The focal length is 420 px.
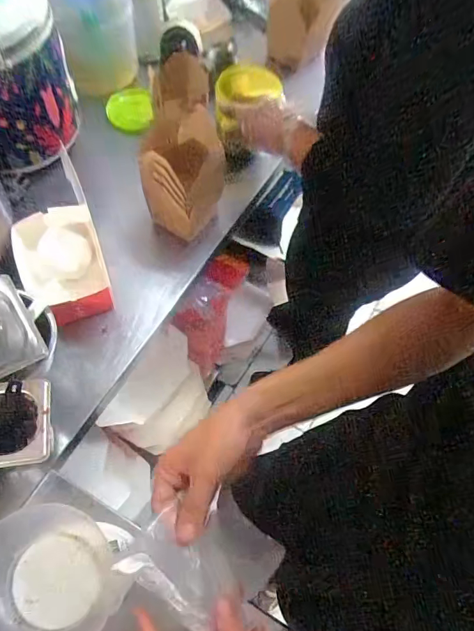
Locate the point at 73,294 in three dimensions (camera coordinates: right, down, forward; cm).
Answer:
(-27.9, -3.0, 71.1)

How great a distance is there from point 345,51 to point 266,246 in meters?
0.737

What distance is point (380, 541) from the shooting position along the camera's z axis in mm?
400

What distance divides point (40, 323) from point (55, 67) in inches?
16.68

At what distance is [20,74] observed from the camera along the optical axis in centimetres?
67.9

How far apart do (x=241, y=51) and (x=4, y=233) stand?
0.598 metres

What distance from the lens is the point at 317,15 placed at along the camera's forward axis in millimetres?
976

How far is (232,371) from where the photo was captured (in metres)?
1.480

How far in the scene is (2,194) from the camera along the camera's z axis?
0.687 meters

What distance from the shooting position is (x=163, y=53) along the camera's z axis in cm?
90.4

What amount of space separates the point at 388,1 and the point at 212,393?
108.6 centimetres

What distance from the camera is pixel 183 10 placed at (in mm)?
1087

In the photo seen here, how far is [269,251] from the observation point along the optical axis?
1.385 m

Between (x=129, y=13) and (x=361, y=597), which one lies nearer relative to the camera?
(x=361, y=597)

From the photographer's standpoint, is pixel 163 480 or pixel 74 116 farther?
pixel 74 116

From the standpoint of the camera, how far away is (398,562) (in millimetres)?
388

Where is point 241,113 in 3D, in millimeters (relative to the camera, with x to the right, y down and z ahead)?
(1, -313, 766)

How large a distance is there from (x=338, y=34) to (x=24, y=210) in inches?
22.39

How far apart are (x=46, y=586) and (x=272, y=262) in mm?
1132

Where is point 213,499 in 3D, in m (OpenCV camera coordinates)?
(-0.022, 0.169, 0.359)

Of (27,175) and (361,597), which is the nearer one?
(361,597)

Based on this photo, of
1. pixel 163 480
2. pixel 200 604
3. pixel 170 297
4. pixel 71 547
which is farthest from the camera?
pixel 170 297

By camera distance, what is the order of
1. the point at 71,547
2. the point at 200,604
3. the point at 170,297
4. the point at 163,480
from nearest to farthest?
1. the point at 200,604
2. the point at 163,480
3. the point at 71,547
4. the point at 170,297
